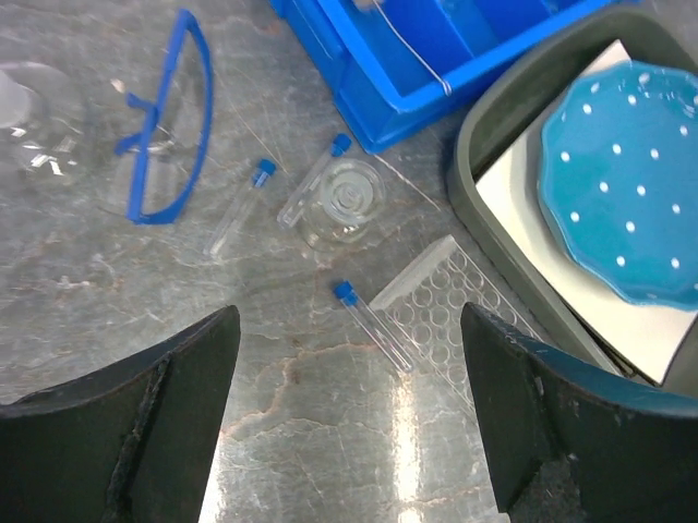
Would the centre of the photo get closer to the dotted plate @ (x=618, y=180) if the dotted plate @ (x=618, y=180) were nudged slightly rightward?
No.
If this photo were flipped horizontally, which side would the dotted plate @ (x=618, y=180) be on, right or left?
Left.
